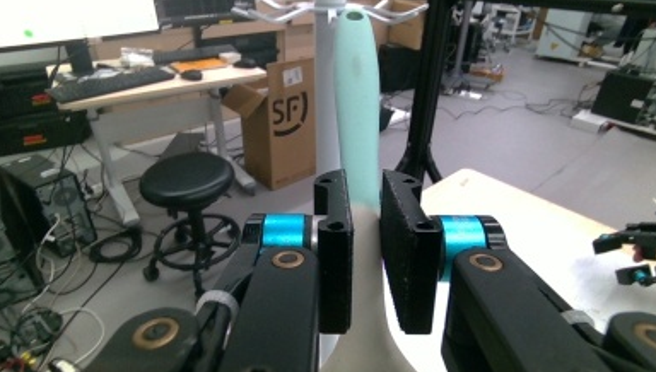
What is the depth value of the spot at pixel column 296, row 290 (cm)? 6.0 cm.
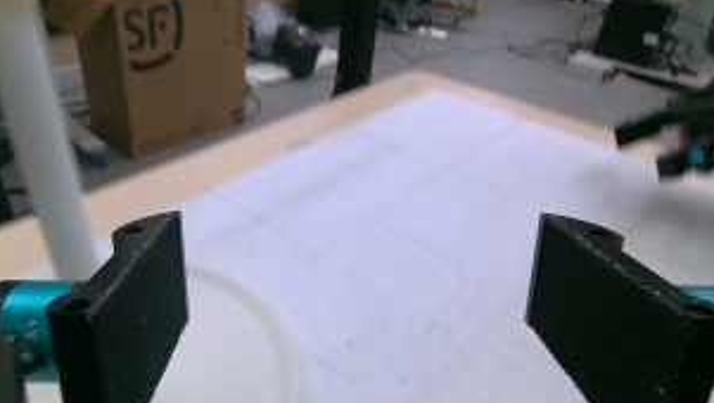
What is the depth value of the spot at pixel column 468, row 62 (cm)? 303.8 cm.
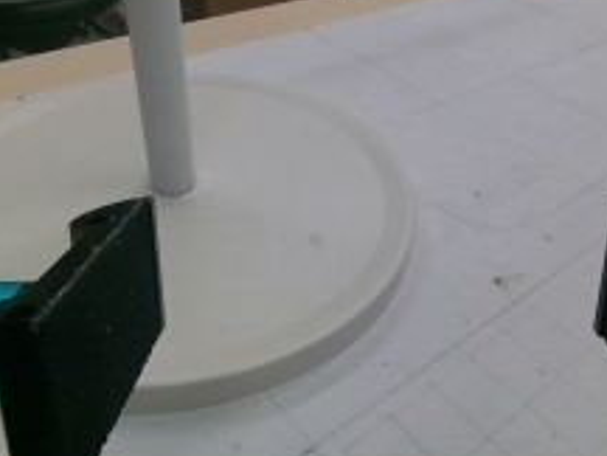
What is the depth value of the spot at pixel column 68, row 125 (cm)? 29.5 cm.
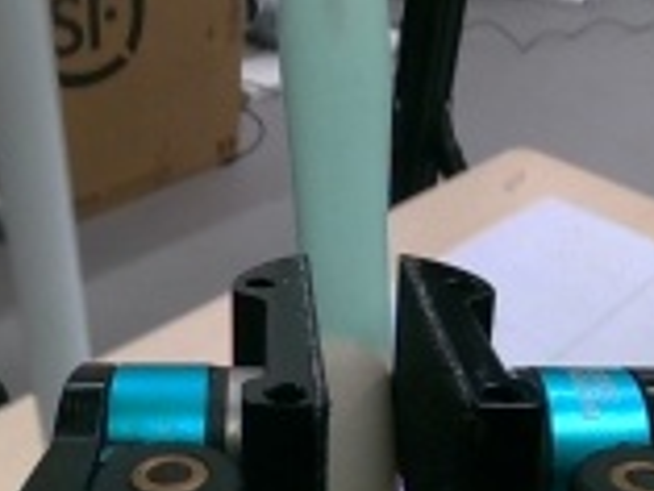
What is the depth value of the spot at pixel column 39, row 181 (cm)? 22.9 cm.
